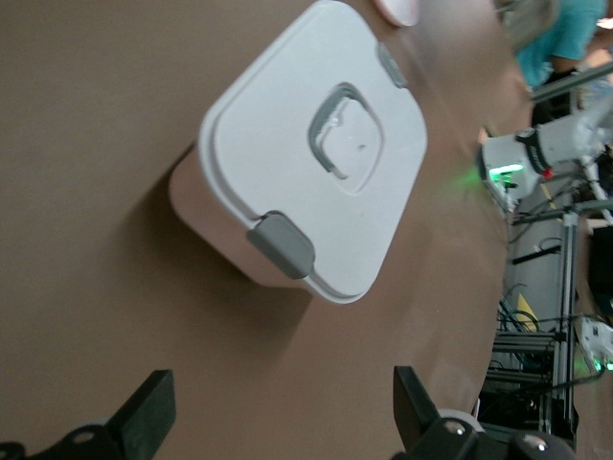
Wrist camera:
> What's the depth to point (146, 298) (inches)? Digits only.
15.1
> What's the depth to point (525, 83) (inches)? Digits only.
57.5
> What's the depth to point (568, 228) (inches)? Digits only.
67.6
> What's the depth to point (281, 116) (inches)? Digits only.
13.3
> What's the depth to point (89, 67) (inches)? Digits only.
15.0
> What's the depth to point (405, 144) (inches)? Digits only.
18.8
